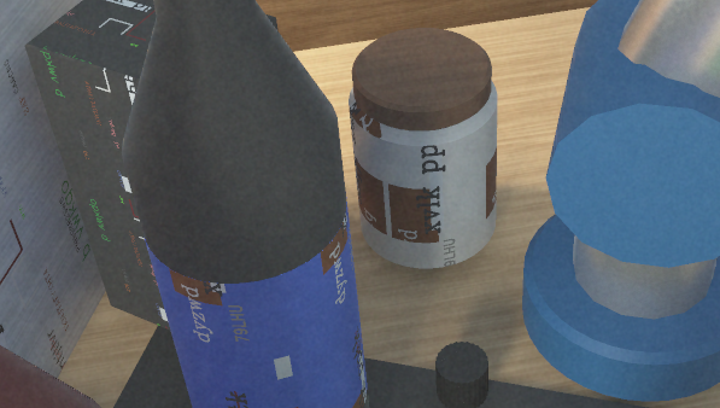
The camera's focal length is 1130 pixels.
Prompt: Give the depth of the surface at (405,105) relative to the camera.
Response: 52.9 centimeters

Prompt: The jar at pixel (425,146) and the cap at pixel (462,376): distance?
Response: 10.9 centimeters

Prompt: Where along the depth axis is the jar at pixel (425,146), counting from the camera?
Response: 53.8 centimeters

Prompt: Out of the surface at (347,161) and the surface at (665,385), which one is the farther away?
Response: the surface at (347,161)

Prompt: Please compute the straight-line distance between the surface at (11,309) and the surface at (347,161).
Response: 22.8 centimeters

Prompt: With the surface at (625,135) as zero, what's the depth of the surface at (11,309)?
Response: 8.4 centimeters

